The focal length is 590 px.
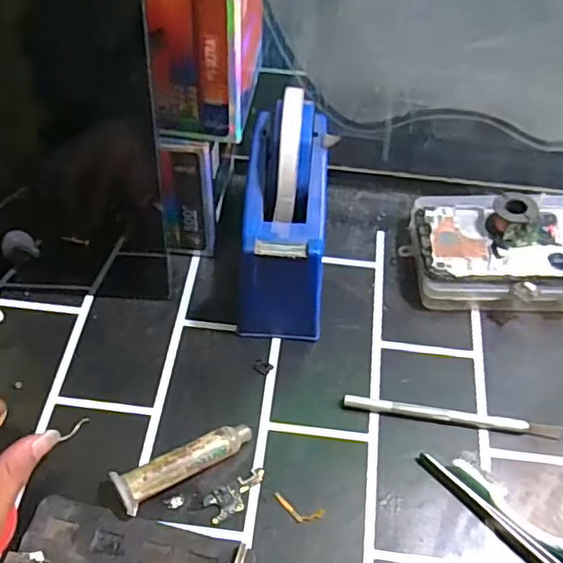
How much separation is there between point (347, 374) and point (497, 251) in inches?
5.55

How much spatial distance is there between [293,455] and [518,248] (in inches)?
8.70

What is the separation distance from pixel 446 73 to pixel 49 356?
1.126 feet

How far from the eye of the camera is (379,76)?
1.560ft

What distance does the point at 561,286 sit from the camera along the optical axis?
43.3 cm

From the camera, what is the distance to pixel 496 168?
54.2cm

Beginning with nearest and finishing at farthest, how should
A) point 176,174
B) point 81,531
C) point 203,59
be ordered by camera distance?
1. point 81,531
2. point 203,59
3. point 176,174

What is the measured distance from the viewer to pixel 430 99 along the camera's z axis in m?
0.480

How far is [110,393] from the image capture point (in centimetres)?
38.7

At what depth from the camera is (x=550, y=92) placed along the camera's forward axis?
17.93 inches

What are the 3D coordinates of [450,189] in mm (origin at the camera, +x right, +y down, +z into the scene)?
(144, -71, 546)

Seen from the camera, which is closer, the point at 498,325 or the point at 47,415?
the point at 47,415

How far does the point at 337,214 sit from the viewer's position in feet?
1.678

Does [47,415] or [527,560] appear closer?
[527,560]

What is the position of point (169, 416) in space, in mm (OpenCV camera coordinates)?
(-74, 90, 376)

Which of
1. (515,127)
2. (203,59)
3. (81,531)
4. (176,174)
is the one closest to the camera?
(81,531)

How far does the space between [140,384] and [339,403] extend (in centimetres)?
13.4

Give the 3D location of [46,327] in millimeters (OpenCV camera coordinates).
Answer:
(-165, 35, 413)

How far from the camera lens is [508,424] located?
37.8 centimetres

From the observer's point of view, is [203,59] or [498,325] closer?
[203,59]

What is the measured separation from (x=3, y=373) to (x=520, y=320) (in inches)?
14.40

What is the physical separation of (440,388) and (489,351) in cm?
4.9

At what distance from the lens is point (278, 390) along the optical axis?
392mm
